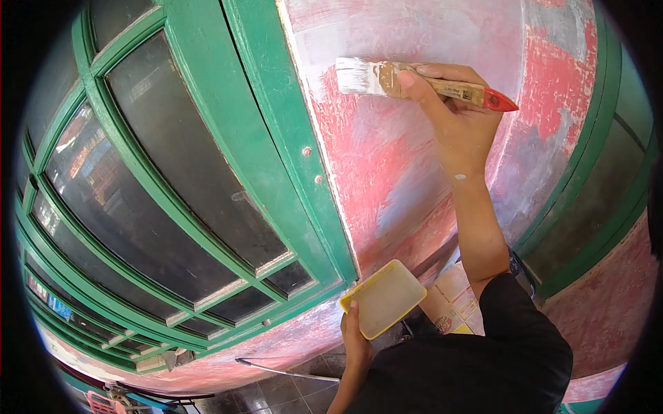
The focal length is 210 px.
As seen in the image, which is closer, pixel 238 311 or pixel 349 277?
pixel 238 311

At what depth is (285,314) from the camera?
535 mm

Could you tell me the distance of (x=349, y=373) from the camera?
32.9 cm

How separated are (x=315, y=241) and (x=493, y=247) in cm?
31.8

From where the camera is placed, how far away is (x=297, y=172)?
0.908 feet

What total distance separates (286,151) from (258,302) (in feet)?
1.29

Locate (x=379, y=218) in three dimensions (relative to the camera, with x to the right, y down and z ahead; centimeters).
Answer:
(8.3, 2.3, 45.1)

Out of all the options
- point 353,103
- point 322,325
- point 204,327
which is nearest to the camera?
point 353,103

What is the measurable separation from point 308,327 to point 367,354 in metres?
0.40

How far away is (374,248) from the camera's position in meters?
0.53

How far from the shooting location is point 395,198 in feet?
1.43

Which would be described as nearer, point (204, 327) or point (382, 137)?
point (382, 137)

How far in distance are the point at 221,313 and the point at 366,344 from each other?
1.177ft

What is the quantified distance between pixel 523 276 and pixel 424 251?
42.0cm

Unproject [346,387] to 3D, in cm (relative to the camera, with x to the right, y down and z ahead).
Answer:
(1.3, 36.6, 31.7)

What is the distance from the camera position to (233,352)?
0.55m

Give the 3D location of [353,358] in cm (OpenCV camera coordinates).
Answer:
(2.6, 29.3, 33.6)

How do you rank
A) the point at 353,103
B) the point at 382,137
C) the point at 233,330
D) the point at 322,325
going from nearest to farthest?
the point at 353,103 → the point at 382,137 → the point at 233,330 → the point at 322,325

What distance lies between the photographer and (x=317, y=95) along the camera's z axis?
0.22m

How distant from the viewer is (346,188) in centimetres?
33.9

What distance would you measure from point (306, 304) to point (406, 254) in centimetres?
36.4

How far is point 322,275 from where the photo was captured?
515 mm

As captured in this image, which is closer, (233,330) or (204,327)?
(204,327)
